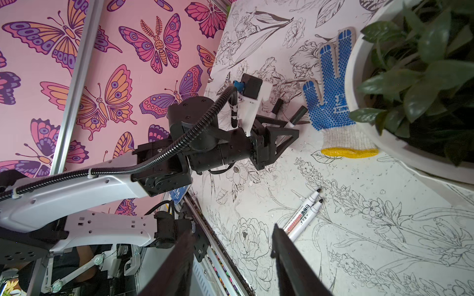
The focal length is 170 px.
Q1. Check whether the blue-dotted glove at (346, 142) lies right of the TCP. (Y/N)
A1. Y

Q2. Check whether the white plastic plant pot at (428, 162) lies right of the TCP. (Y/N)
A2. Y

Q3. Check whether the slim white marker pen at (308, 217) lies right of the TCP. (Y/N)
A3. Y

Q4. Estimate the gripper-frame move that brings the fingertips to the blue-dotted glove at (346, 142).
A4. right 7.3 inches; down 1.2 inches; forward 7.0 inches

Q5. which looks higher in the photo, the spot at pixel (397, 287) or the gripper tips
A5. the gripper tips

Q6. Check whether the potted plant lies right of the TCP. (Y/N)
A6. Y

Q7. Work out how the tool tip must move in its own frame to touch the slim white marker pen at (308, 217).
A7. right 5.3 inches; down 5.9 inches; forward 5.6 inches

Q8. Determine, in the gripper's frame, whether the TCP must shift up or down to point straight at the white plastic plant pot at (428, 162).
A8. up

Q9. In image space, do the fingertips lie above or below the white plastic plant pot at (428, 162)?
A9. below

